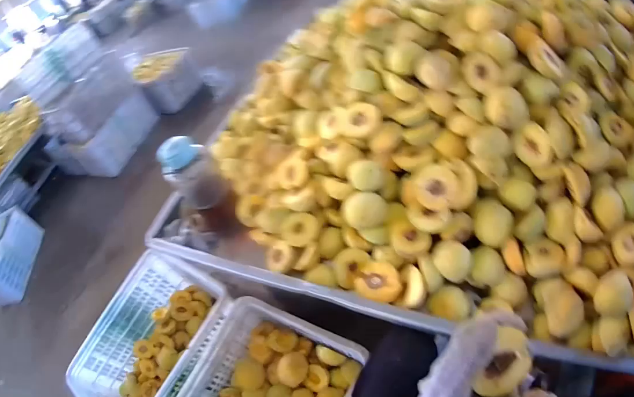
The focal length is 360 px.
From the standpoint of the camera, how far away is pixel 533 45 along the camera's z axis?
492mm

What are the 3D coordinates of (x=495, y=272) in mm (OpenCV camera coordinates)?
(290, 113, 516)

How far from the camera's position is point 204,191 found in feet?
2.232

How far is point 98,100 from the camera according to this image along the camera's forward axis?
1732 mm

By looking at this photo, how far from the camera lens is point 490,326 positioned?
0.284 meters

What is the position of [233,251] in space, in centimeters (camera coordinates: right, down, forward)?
(-18.3, 11.7, 76.7)

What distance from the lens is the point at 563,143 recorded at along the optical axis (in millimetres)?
482

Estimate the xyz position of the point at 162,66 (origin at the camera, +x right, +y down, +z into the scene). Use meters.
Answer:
(-0.950, -0.853, 1.993)

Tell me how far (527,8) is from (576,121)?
0.242 meters

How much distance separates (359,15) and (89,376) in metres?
1.234

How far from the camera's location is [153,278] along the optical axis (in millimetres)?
1025

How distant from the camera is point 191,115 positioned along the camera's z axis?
2.035 metres

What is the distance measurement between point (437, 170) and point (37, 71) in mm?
2293

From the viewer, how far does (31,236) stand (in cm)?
156.4

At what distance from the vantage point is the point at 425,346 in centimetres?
47.5

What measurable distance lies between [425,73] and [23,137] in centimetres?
228.4
